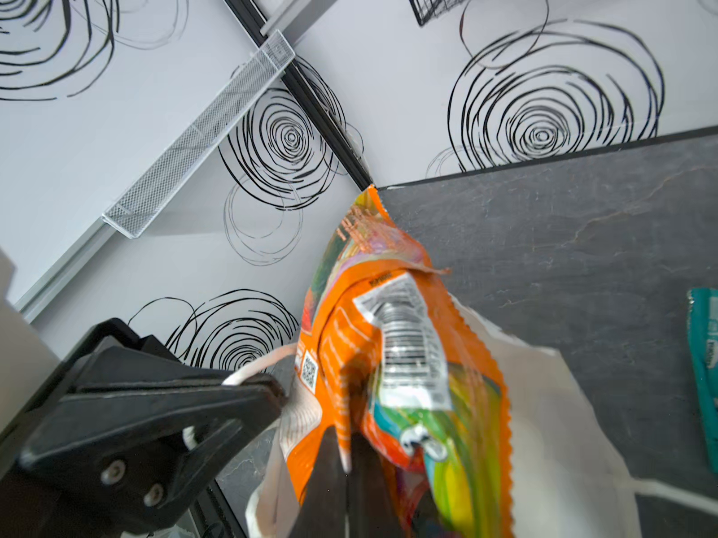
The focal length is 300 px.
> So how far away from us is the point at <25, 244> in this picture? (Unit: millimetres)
About 418 millimetres
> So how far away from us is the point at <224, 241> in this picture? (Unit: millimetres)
About 619 millimetres
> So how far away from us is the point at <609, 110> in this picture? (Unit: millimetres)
About 474 millimetres
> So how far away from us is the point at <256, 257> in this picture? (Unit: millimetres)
About 668 millimetres
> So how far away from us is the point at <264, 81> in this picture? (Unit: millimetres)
About 565 millimetres
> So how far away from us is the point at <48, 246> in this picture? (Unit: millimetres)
About 435 millimetres
